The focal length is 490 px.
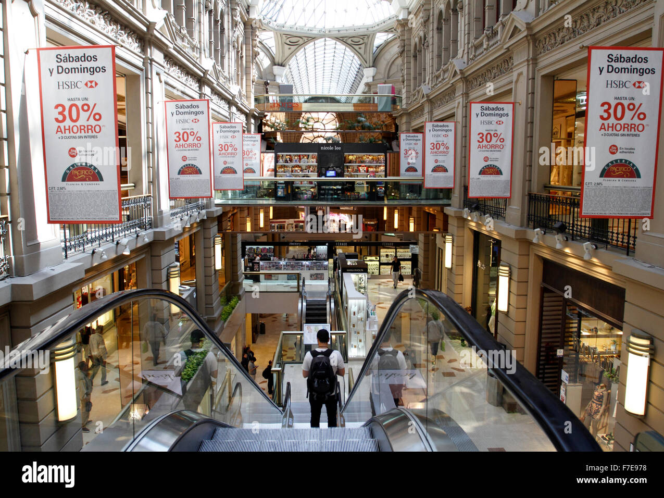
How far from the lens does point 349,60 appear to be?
5112 centimetres

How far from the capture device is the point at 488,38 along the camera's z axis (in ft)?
45.2

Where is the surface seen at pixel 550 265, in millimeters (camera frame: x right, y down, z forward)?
(4602, 346, 10243)

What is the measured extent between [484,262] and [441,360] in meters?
10.9

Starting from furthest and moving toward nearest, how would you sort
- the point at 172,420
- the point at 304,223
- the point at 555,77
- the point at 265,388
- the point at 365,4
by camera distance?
the point at 365,4 → the point at 304,223 → the point at 265,388 → the point at 555,77 → the point at 172,420

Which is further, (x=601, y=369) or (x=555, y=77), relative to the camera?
(x=555, y=77)

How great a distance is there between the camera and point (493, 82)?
13299 millimetres

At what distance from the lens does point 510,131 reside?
34.9ft

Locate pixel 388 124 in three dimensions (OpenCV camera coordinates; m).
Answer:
(3.62, -7.90, 31.05)

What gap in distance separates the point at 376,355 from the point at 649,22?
612 centimetres

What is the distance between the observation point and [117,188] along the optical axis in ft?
21.8

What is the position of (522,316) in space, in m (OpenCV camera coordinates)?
(4.27, 1.51, 10.93)

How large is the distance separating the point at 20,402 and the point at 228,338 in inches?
619

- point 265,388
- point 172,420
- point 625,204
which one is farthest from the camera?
point 265,388

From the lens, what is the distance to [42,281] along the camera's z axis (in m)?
6.13

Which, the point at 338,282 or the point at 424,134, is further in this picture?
the point at 338,282

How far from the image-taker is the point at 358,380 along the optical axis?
764cm

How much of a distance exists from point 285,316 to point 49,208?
19764 mm

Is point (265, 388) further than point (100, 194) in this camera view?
Yes

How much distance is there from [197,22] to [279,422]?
44.4 feet

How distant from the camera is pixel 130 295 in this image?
158 inches

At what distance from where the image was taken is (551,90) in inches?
415

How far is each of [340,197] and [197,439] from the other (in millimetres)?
15522
